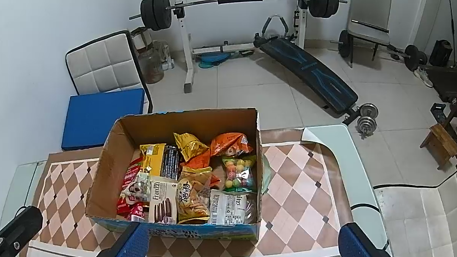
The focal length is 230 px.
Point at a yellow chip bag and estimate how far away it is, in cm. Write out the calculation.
Pixel: (190, 147)
Edge pixels: (184, 133), (197, 155)
Apparent span = √((197 - 184)² + (155 - 133)²) = 26 px
Physical span ≈ 5.6 cm
Depth = focal length · physical span / apparent span = 230 · 5.6 / 26 = 49.5 cm
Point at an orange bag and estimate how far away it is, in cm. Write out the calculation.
Pixel: (228, 144)
Edge pixels: (211, 144), (249, 144)
Apparent span = 249 - 211 = 38 px
Physical span ≈ 8.4 cm
Depth = focal length · physical span / apparent span = 230 · 8.4 / 38 = 50.8 cm
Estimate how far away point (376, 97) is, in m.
1.725
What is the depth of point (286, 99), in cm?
174.0
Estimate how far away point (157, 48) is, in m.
1.894
